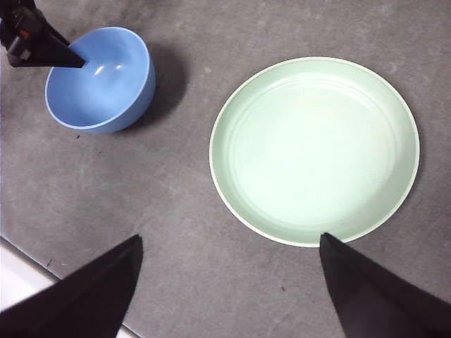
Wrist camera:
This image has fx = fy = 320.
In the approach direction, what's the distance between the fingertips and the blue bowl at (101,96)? about 0.318 meters
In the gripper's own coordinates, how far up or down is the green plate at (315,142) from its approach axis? down 0.024 meters
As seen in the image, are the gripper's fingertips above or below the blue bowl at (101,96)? below
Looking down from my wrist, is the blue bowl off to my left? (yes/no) yes
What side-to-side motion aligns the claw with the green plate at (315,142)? right 0.089 meters
